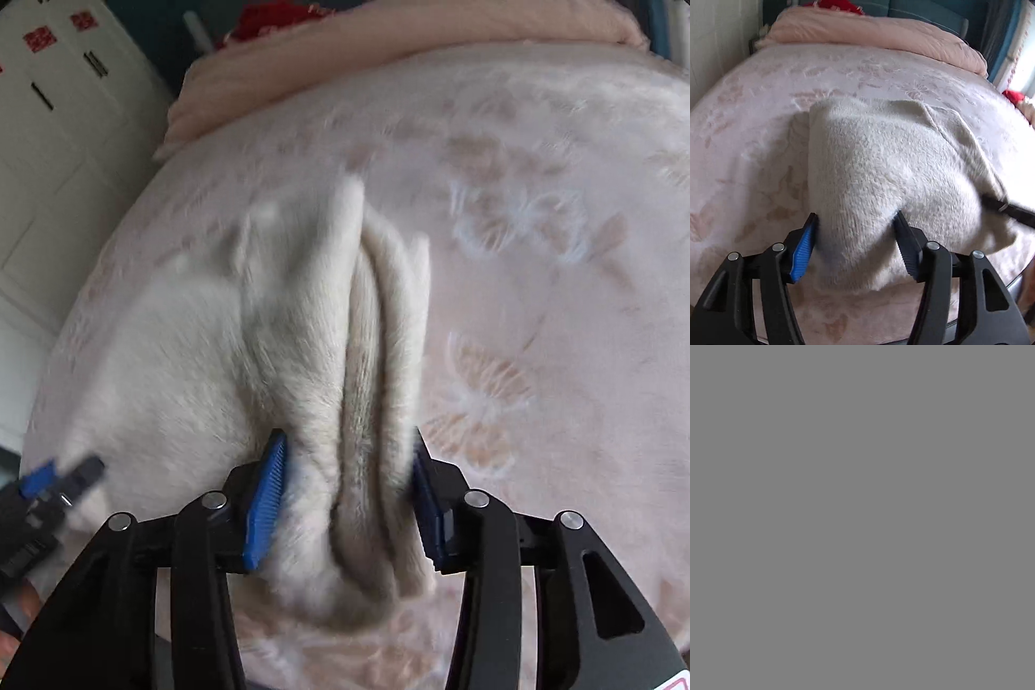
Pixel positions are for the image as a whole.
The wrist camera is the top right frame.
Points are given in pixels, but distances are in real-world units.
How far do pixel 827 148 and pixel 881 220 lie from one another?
0.08m

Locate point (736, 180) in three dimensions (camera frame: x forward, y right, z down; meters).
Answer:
(0.163, -0.162, 0.010)

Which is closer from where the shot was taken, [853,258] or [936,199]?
[853,258]

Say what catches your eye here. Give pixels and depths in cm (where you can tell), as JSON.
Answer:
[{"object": "white fleece garment", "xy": [881, 159], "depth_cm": 13.6}, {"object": "folded pink quilt", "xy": [868, 29]}, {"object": "pink bed cover", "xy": [735, 159], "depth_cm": 17.8}]

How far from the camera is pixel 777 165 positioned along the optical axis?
0.19 m

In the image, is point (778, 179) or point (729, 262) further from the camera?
point (778, 179)

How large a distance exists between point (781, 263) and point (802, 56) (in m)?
0.63

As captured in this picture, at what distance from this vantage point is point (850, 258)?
9.5cm

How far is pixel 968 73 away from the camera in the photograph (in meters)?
0.89

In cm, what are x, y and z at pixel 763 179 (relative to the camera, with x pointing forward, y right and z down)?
(17.3, -12.2, 0.8)

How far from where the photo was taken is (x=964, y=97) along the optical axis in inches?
19.30

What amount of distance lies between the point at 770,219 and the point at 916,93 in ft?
1.44

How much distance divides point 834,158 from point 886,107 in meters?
0.13

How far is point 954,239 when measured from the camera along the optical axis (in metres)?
0.12

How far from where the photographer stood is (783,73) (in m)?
0.35

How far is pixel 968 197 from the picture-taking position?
0.14m

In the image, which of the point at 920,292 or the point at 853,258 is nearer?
the point at 853,258

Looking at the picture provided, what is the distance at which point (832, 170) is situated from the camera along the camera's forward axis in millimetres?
131
